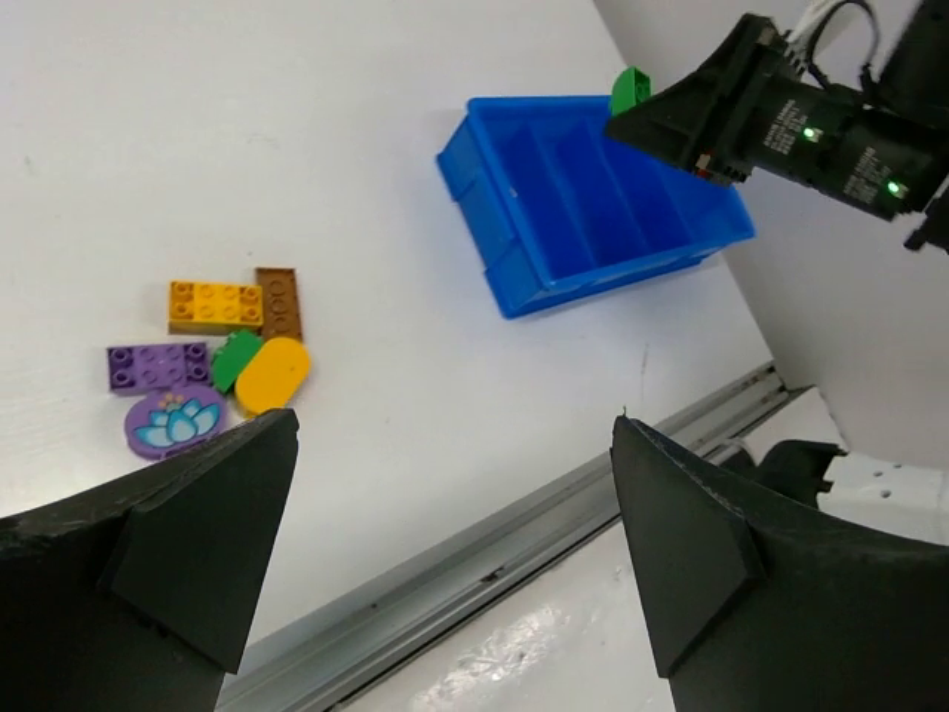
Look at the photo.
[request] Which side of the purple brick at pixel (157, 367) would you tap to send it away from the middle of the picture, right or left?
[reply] Right.
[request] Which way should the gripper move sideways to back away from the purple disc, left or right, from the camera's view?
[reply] Right.
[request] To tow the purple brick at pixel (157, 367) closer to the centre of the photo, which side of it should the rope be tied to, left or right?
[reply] Right.
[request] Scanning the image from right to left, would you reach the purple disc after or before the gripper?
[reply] After.
